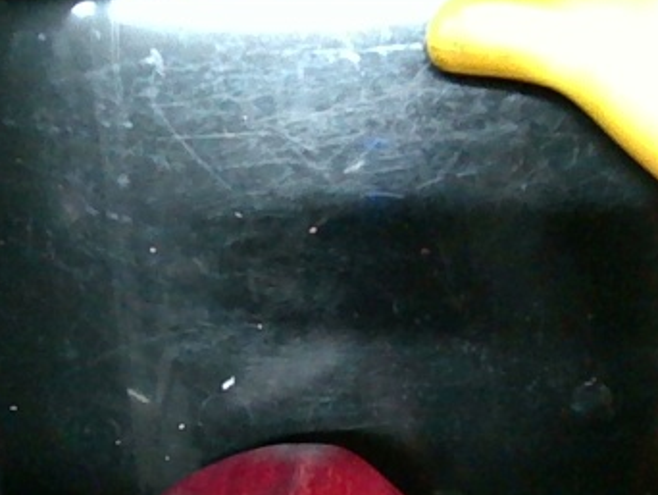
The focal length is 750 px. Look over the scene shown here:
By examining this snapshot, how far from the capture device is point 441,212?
0.167m

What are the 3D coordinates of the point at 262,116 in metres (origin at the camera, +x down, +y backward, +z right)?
(-0.029, -0.167, -0.015)

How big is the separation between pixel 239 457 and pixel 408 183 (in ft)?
0.228

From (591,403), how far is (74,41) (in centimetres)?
14.3

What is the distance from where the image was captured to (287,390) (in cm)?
17.8

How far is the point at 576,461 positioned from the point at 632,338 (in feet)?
0.106

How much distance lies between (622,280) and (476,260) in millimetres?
32

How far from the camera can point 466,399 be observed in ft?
0.571

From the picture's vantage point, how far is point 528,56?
0.143m

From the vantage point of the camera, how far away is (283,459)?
0.151 meters

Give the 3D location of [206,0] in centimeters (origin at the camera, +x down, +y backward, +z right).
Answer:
(-5.3, -16.3, -2.6)

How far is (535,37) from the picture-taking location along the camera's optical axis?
140 millimetres

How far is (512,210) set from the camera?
0.165m

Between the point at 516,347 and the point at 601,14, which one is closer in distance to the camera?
the point at 601,14

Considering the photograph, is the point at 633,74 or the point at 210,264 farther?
the point at 210,264

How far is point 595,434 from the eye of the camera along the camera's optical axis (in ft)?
0.566

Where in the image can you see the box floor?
(279, 260)

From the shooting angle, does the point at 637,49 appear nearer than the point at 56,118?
Yes
